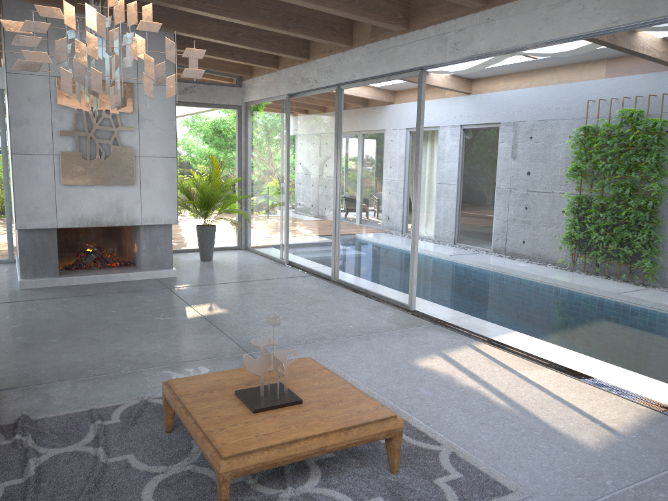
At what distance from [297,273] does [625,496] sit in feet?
20.4

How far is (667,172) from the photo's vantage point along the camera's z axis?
8.03 meters

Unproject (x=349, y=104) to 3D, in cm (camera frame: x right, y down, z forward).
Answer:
(21, -194, 771)

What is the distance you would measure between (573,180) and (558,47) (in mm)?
2243

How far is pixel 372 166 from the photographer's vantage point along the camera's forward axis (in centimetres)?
733

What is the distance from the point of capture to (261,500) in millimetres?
2917

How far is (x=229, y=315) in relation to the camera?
6.41 metres

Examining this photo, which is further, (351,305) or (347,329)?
(351,305)

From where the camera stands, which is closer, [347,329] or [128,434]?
[128,434]

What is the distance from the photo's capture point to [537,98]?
33.2 ft

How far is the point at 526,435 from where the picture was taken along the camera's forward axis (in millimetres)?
3728

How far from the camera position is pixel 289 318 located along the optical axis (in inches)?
250

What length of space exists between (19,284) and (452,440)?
6117 mm

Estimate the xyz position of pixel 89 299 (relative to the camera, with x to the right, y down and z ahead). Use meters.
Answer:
(-2.96, 0.59, 6.99)

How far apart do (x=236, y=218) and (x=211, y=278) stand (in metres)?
2.81

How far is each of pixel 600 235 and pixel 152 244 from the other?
22.2 feet

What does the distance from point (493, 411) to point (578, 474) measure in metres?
0.85

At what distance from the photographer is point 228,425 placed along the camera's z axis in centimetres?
300

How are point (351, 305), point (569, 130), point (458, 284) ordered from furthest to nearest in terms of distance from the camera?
point (569, 130) → point (458, 284) → point (351, 305)

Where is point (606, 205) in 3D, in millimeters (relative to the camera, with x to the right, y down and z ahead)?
(4183, -696, 8884)

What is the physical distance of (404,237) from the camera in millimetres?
6815

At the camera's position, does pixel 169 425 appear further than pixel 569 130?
No

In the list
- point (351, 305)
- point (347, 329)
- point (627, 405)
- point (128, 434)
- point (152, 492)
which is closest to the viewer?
point (152, 492)
